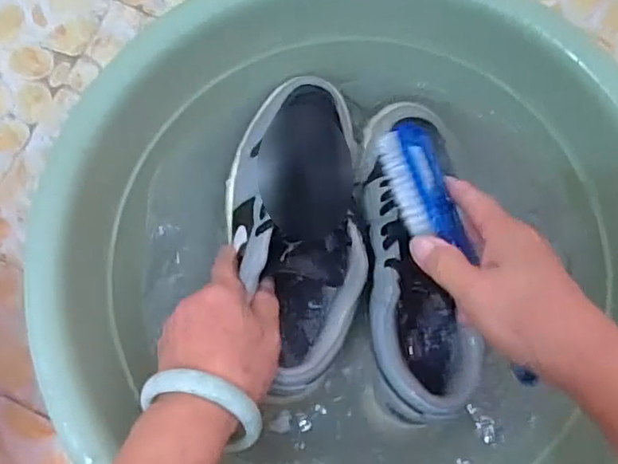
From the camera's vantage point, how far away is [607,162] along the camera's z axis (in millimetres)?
431

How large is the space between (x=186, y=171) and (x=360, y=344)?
0.689ft

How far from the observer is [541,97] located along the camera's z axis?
1.470ft

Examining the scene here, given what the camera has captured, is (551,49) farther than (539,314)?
Yes

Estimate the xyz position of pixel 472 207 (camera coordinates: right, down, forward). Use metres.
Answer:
(0.105, -0.016, 0.372)

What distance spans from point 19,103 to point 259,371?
16.05 inches

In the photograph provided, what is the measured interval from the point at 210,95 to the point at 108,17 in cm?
18.5

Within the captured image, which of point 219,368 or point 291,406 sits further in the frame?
point 291,406

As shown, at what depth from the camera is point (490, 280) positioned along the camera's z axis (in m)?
0.325

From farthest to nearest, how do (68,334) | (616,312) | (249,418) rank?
(616,312) → (68,334) → (249,418)

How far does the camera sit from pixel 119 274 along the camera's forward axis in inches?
17.81

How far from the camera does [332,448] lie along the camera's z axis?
1.502ft

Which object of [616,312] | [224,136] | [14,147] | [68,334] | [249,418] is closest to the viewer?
[249,418]

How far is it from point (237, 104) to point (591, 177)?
0.979 ft

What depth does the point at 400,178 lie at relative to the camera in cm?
38.0

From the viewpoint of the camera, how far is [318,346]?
16.46 inches

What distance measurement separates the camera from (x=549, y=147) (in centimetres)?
46.4

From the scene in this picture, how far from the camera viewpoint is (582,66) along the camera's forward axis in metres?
0.419

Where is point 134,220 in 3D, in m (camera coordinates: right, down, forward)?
(-0.142, -0.009, 0.474)

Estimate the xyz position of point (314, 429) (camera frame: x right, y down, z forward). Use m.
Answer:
(0.005, 0.155, 0.457)

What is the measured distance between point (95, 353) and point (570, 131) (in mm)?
389

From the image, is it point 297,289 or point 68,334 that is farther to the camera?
point 297,289

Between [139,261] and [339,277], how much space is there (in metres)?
0.169
